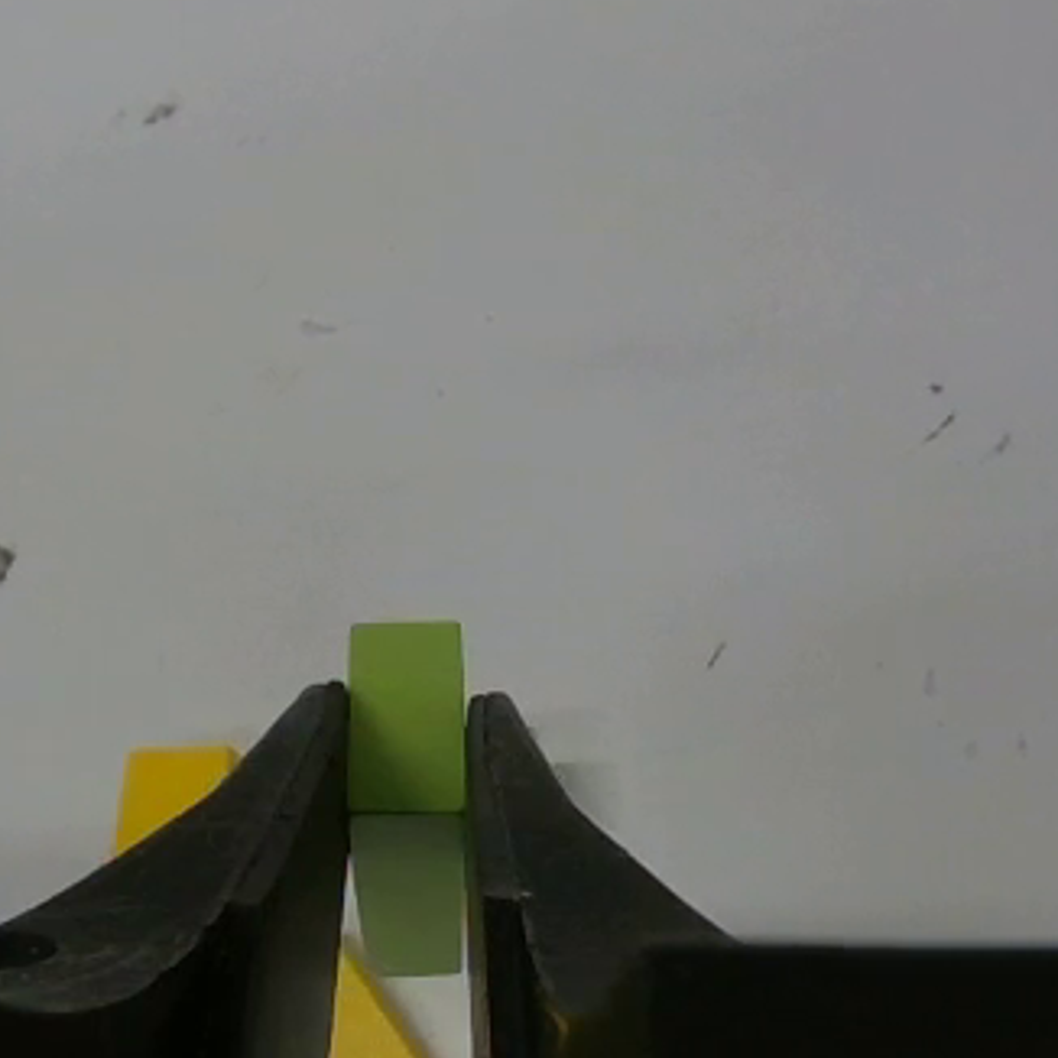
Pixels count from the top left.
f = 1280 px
Pick the nearer of the yellow block located at [163, 780] and the light green block located at [404, 666].
Answer:
the light green block
